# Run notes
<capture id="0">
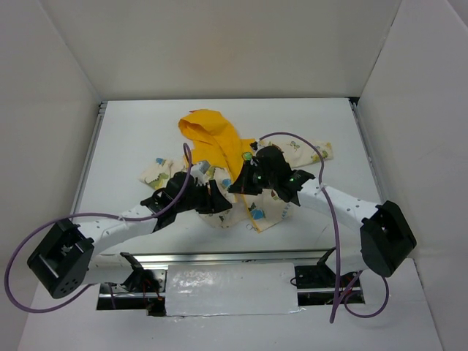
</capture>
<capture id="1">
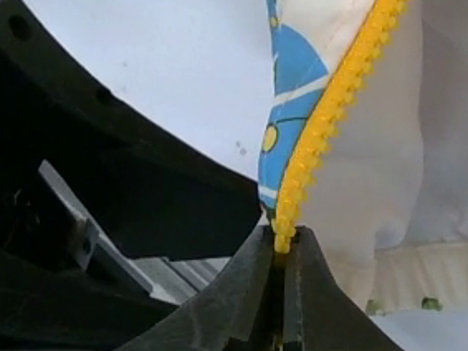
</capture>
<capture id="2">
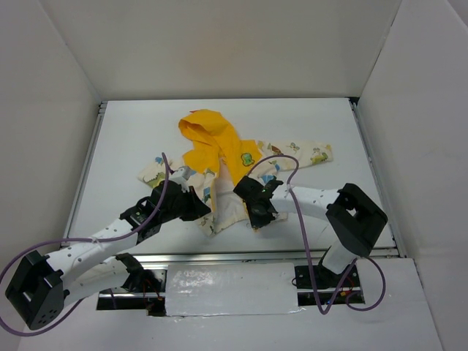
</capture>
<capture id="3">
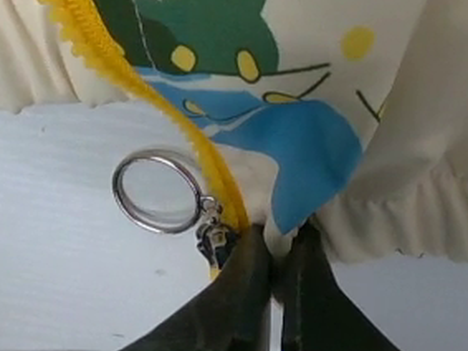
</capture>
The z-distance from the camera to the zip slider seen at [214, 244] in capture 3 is 0.151 m.
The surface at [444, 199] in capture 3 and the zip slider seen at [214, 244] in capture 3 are 0.053 m apart.
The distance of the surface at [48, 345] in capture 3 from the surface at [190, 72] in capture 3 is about 0.111 m.
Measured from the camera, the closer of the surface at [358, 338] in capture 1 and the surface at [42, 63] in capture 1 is the surface at [358, 338] in capture 1.
